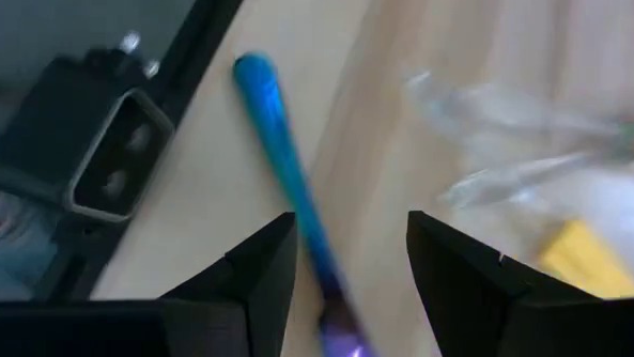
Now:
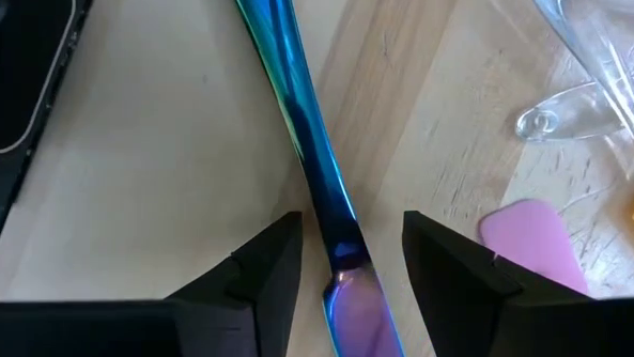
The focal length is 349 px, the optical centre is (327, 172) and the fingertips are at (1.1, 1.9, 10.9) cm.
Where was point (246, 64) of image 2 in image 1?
[265, 173]
